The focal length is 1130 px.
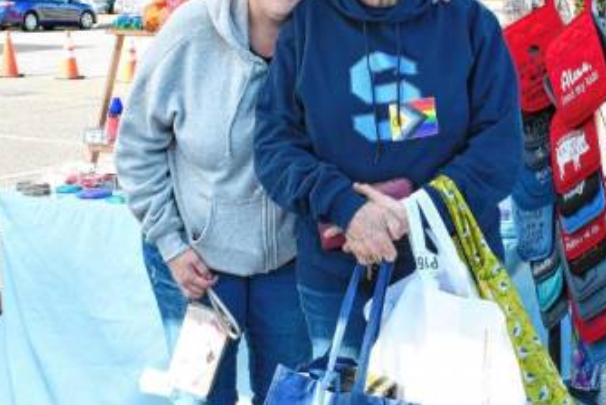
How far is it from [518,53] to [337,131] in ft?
2.48

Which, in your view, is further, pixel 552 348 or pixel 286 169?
pixel 552 348

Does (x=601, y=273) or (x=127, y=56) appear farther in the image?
(x=127, y=56)

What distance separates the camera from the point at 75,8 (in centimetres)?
3052

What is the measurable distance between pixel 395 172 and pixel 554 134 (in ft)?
1.79

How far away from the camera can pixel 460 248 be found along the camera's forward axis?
238 cm

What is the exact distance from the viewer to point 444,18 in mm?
2433

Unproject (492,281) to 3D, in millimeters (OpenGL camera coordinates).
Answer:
(410, -170, -2428)

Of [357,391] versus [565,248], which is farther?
[565,248]

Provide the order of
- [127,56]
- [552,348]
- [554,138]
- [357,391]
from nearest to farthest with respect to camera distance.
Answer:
1. [357,391]
2. [554,138]
3. [552,348]
4. [127,56]

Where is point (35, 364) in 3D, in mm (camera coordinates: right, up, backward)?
(-938, -568, -4050)

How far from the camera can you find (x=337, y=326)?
243 cm

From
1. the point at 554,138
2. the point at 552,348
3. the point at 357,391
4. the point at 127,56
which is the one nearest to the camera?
the point at 357,391

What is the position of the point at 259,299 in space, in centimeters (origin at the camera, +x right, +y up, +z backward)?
(-11, -24, -282)

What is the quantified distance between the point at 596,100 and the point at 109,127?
2261 millimetres

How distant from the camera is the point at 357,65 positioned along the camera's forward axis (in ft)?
7.93

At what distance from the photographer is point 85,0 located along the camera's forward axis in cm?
3109

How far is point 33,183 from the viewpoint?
433 centimetres

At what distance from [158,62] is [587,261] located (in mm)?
1165

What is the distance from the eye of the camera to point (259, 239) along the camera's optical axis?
8.97ft

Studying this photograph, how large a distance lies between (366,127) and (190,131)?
490 millimetres

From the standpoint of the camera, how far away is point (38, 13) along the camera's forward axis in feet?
97.6

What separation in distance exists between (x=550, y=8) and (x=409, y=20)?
0.70m
